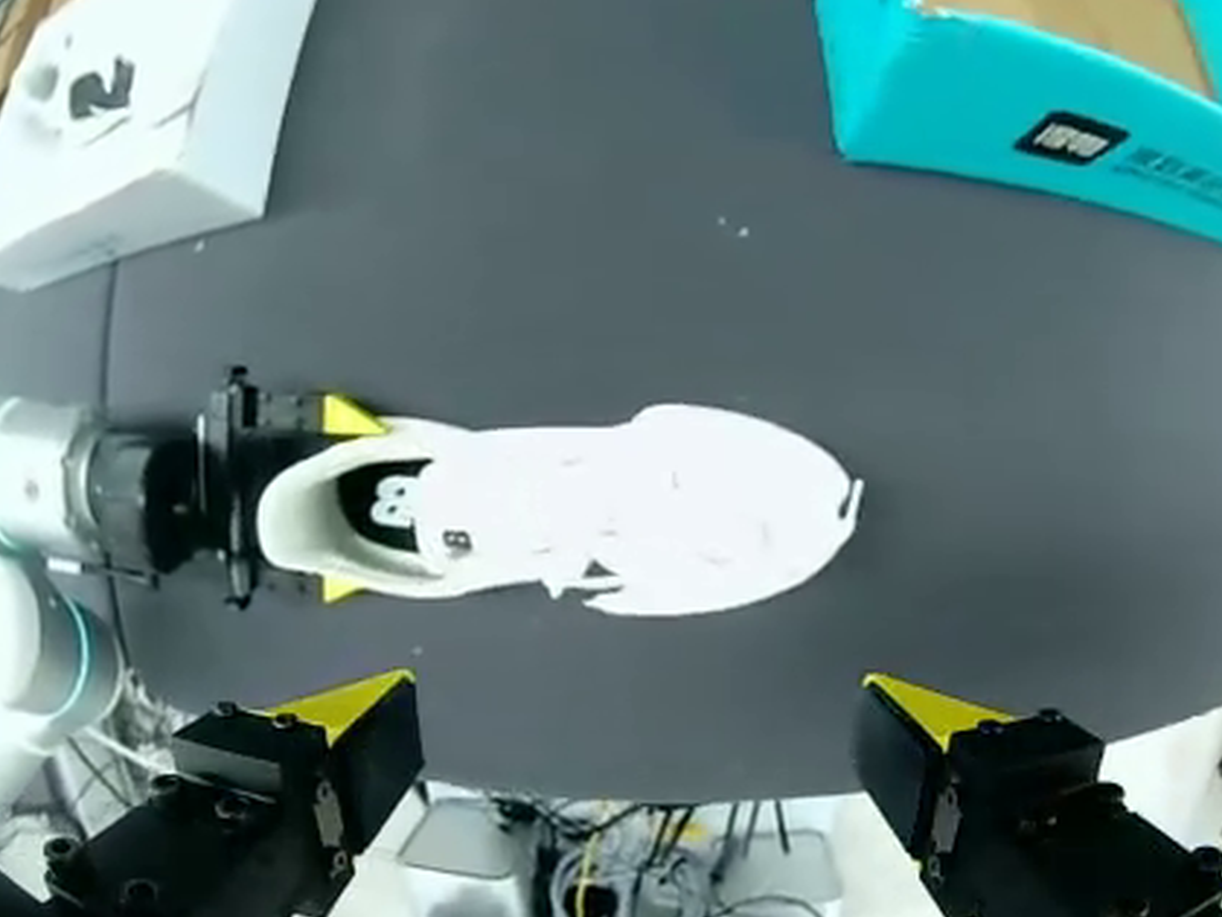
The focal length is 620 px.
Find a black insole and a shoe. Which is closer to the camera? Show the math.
Black insole: pixel (376, 493), depth ≈ 31.6 cm
Shoe: pixel (685, 510), depth ≈ 26.6 cm
Compare the depths: 26.6 < 31.6
Closer to the camera: shoe
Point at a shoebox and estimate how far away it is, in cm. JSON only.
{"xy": [1048, 16], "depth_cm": 30.0}
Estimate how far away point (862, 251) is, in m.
0.331
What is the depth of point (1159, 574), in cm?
32.5
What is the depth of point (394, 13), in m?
0.342
